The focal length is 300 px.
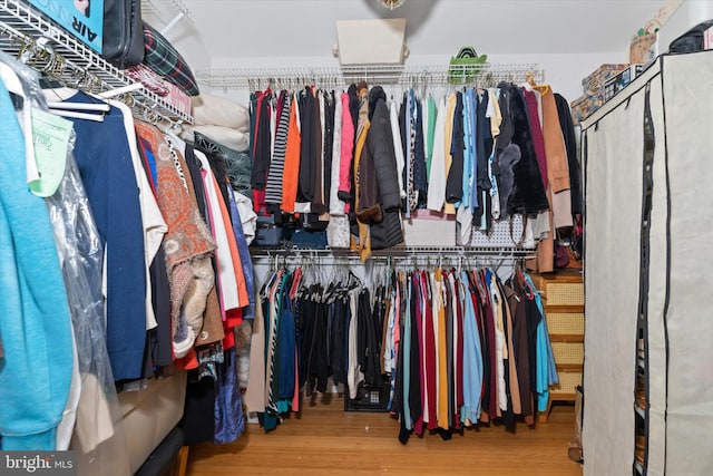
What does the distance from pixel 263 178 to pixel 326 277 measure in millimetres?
836

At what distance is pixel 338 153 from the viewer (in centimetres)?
166

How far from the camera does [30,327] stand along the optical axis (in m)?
0.55

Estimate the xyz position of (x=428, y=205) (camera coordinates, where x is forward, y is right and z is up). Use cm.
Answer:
(170, 41, 18)

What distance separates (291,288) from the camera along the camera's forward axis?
1.82m

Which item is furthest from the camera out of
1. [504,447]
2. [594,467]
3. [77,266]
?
[504,447]

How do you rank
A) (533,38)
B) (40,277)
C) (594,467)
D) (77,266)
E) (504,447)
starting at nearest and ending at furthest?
1. (40,277)
2. (77,266)
3. (594,467)
4. (504,447)
5. (533,38)

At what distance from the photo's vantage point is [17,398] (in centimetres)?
53

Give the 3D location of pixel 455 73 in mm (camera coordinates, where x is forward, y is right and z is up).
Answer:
(1947, 640, 1070)

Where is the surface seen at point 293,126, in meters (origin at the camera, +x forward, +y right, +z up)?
(1.69, -0.35, 0.63)

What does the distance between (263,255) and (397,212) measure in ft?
3.52

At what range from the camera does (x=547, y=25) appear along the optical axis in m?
1.89

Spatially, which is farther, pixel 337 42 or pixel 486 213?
pixel 337 42

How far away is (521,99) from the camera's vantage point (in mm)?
1664

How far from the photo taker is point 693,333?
0.99 metres

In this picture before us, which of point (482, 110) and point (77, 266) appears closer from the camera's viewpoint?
point (77, 266)

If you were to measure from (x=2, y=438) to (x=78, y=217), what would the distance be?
0.43 m

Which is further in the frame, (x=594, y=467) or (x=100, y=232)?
(x=594, y=467)

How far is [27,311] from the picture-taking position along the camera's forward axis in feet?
1.81

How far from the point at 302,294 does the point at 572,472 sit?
170 cm

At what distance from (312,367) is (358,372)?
0.87 feet

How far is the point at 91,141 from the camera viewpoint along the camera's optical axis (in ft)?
2.53

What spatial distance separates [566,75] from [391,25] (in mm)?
1363
